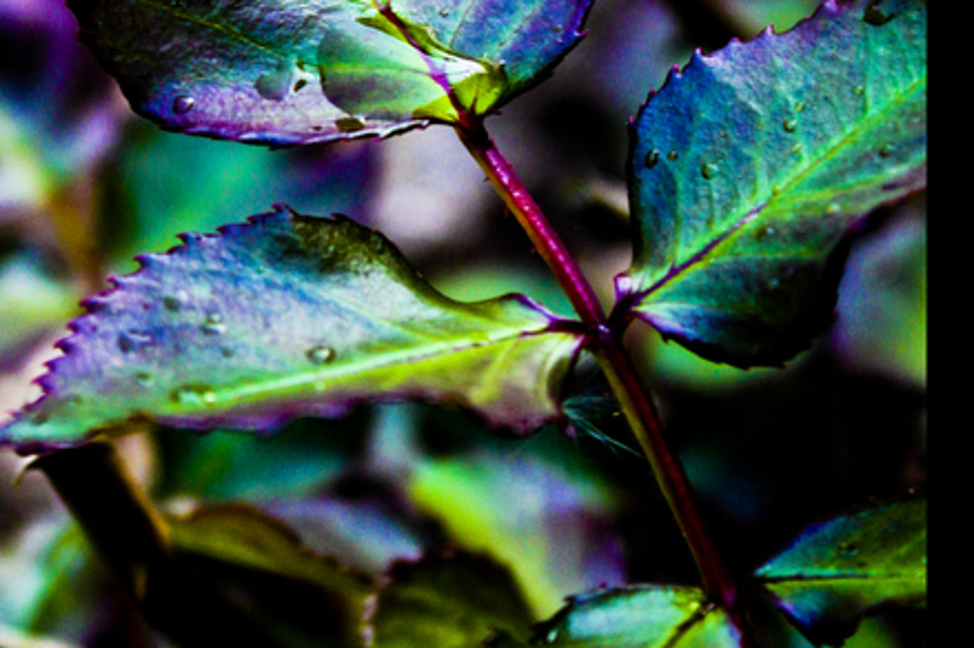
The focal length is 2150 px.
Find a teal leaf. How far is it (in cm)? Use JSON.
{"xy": [287, 338], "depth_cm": 15.1}
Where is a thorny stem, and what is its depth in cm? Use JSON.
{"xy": [724, 593], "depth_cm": 15.3}
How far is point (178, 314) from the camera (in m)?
0.151
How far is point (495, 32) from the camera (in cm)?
15.9
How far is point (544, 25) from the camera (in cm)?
15.8
